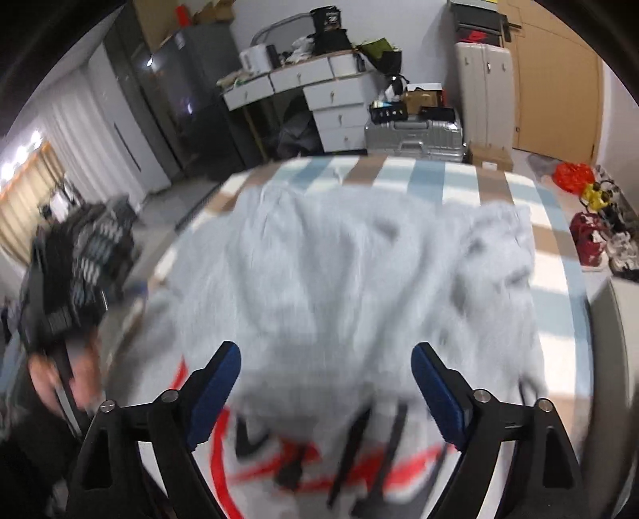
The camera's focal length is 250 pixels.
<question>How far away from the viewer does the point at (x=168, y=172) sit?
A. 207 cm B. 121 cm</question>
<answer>A</answer>
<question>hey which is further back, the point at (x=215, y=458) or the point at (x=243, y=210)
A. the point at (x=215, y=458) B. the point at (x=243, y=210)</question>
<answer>B</answer>
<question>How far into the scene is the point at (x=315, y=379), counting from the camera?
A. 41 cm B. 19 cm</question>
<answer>B</answer>
